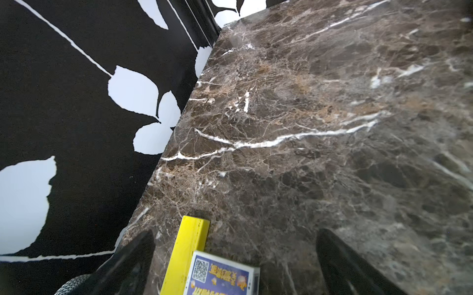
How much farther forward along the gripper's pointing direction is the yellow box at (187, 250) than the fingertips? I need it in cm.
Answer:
Still 3.8 cm.
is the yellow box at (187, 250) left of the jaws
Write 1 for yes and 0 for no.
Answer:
1
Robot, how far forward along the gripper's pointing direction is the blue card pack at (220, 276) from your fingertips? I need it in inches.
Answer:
That'd be 0.5 in.
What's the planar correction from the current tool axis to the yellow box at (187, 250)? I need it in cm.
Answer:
To center the yellow box at (187, 250) on the tool axis, the gripper moves 4.4 cm left and 7.4 cm down.
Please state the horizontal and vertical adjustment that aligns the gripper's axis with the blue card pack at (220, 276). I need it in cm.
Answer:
Move the gripper 1.0 cm left and 6.3 cm down.
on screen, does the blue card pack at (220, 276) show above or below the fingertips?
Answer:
In the image, the blue card pack at (220, 276) is below the fingertips.
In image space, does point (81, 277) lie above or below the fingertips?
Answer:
In the shot, point (81, 277) is below the fingertips.
